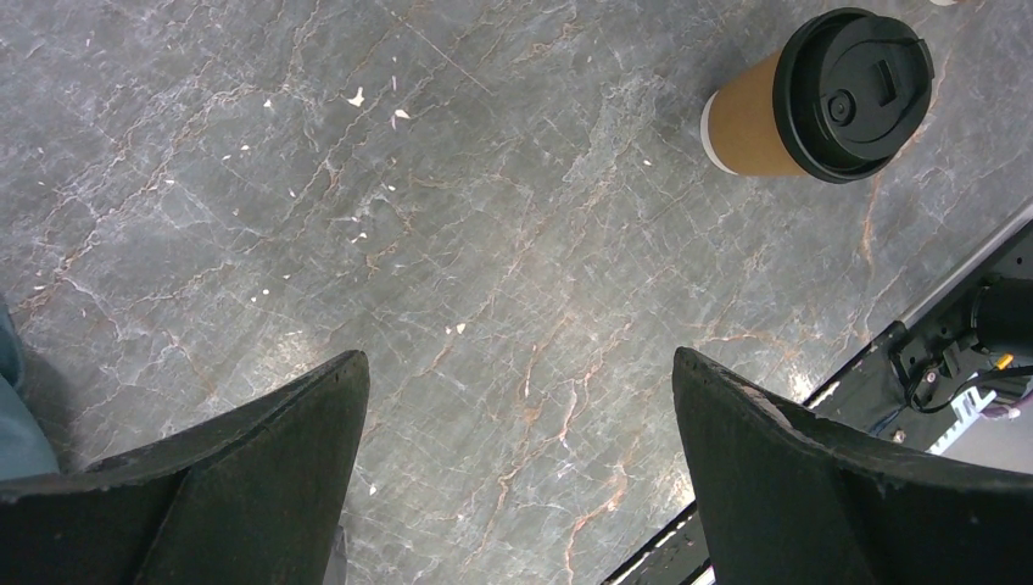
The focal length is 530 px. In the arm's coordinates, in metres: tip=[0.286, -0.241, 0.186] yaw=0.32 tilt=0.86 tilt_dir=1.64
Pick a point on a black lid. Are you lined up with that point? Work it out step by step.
Black lid: pixel (855, 73)
Going straight down, the gripper lands at: (441, 309)
Offset right in the image ≈ 0.196 m
Offset up in the image ≈ 0.122 m
Image right, in the arm's axes = (cos(yaw), sin(yaw)) = (cos(0.32), sin(0.32)) = (0.949, 0.315)
Image up, in the arm's axes = (-sin(yaw), cos(yaw)) = (-0.315, 0.949)
Move = offset right × image right + offset up × image up = 0.196 × (0.949, 0.315) + 0.122 × (-0.315, 0.949) = (0.148, 0.178) m
Target = tip + move = (0.286, -0.241) + (0.148, 0.178) = (0.434, -0.063) m
Length of the move = √(0.148² + 0.178²) = 0.231 m
Lined up (within 0.02 m)? 0.231 ≥ 0.02, so no
